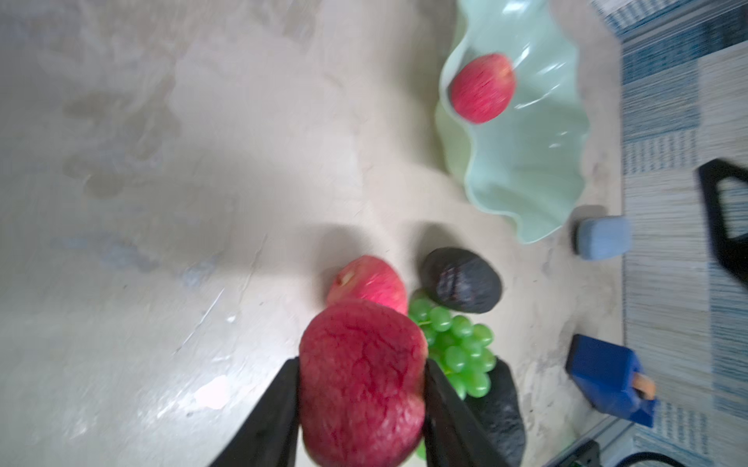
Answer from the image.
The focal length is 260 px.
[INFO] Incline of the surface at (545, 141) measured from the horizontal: 53 degrees
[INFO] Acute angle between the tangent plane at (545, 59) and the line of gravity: 39 degrees
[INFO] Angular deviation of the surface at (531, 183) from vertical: 31 degrees
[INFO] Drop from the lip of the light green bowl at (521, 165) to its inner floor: 6.2cm
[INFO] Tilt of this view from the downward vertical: 34 degrees
